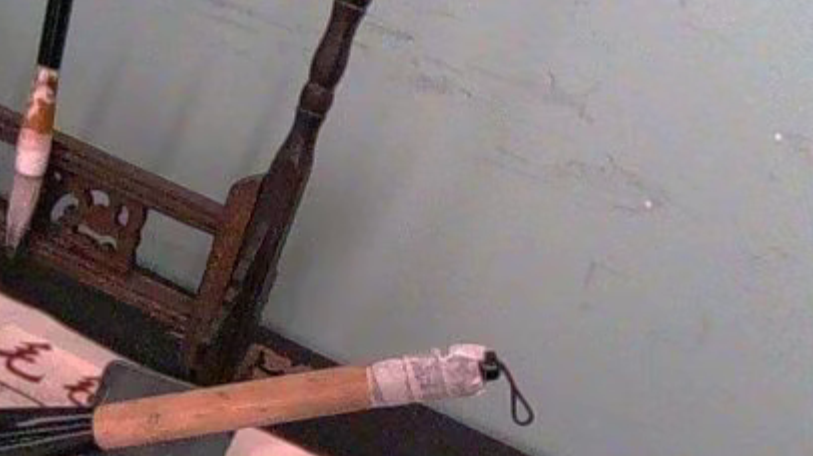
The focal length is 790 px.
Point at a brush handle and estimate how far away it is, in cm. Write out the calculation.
Location: (451, 375)
Edge pixels: (92, 427), (486, 367)
Size in the image = sqrt((486 - 92)^2 + (427 - 367)^2) = 399 px
Actual size: about 11.3 cm
Distance = focal length * actual size / size in the image = 790 * 11.3 / 399 = 22.4 cm
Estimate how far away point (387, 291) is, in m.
0.438
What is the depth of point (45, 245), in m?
0.335
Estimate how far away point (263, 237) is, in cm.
30.6
